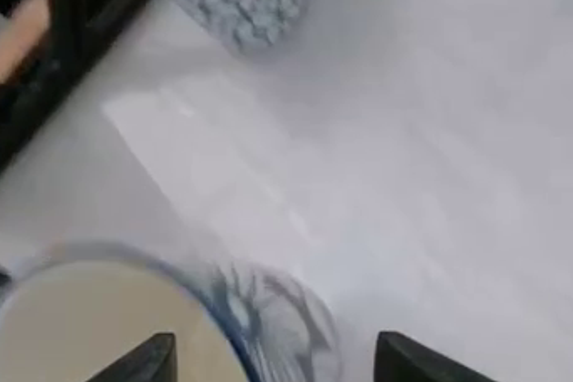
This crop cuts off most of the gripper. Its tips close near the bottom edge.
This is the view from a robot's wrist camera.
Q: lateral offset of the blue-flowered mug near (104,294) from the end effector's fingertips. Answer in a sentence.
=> The side-to-side move that centers the gripper on the blue-flowered mug near (104,294) is 4.5 centimetres to the left.
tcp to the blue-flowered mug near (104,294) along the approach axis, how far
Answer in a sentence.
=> Only counting the approach direction, the blue-flowered mug near (104,294) is forward of the fingertip plane by 4.4 centimetres.
